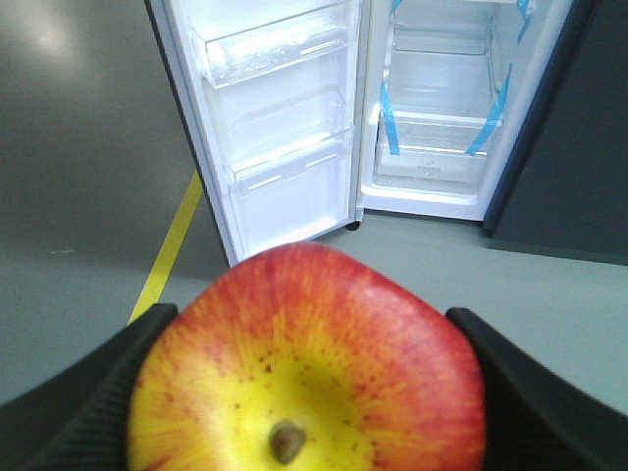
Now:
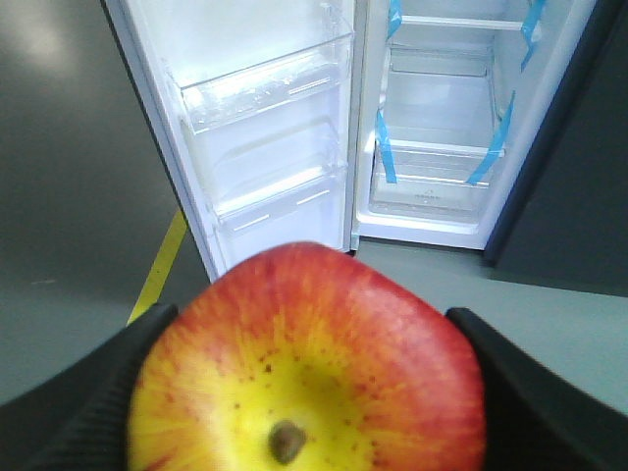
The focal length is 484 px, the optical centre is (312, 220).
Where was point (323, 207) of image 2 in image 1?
[330, 174]
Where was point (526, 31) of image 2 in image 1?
[521, 5]
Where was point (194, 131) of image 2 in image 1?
[215, 86]
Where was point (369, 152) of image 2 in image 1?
[373, 124]
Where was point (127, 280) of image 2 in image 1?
[141, 249]
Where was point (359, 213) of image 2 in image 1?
[364, 185]
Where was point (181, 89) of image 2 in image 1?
[205, 43]
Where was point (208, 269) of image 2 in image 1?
[222, 231]
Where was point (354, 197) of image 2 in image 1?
[359, 167]
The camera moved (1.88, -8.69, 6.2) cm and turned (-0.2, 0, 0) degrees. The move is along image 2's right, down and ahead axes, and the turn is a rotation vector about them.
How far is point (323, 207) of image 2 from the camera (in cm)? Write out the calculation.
Same point in image 1: (330, 174)
Lens distortion: small
Corrected for the turn = (330, 174) rotated by (0.2, 0, 0) degrees = (330, 172)
Disparity in y = 172 - 207 = -35 px
Pixels from centre = 172 - 220 = -48 px
Depth = (focal length · move down - pixels from centre · move ahead) / disparity = (484 · (-8.69) - (-48) · 6.2) / (-35) = (-4205.96 - (-297.6)) / (-35) = -3908.36 / (-35) = 111.7 cm
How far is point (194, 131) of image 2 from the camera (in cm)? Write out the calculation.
Same point in image 1: (215, 86)
Lens distortion: small
Corrected for the turn = (215, 86) rotated by (0.2, 0, 0) degrees = (215, 84)
Disparity in y = 84 - 131 = -47 px
Pixels from centre = 84 - 220 = -136 px
Depth = (focal length · move down - pixels from centre · move ahead) / disparity = (484 · (-8.69) - (-136) · 6.2) / (-47) = (-4205.96 - (-843.2)) / (-47) = -3362.76 / (-47) = 71.5 cm
